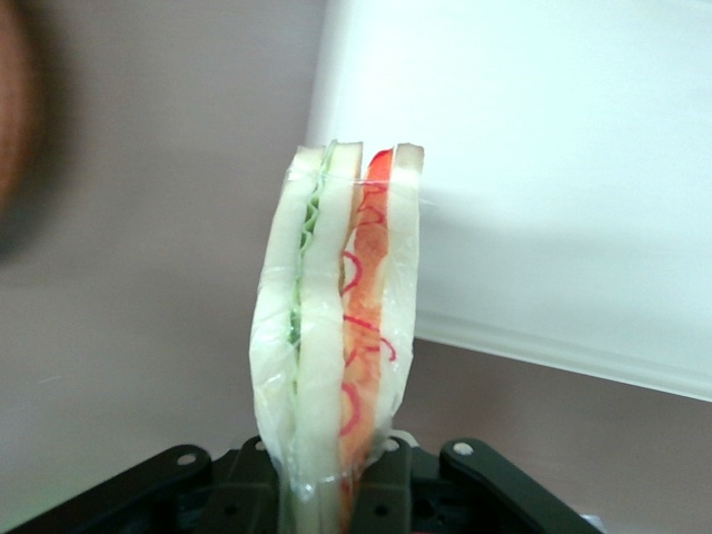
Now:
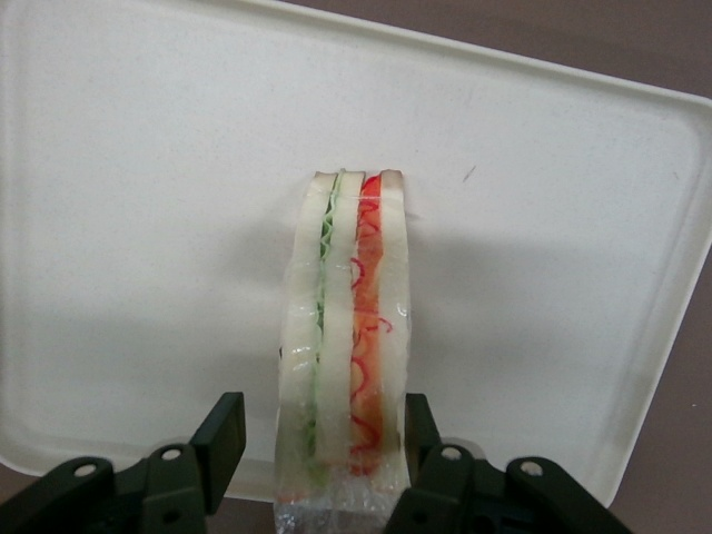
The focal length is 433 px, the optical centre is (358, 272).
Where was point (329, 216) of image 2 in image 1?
moved
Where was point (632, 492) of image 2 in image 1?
out of view
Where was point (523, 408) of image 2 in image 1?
out of view
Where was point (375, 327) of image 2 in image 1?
moved
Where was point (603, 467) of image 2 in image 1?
out of view
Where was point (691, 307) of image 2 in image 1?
out of view
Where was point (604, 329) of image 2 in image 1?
out of view
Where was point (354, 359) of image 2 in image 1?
moved
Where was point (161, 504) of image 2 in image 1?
on the gripper
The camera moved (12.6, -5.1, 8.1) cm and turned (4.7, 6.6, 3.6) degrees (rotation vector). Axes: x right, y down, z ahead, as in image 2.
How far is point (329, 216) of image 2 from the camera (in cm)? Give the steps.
Same point in image 1: it moved, so can't triangulate
Depth by eye ≈ 18.4 cm
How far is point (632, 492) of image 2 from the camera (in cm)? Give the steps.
Same point in image 1: out of view, so can't triangulate
Depth by eye ≈ 28.4 cm
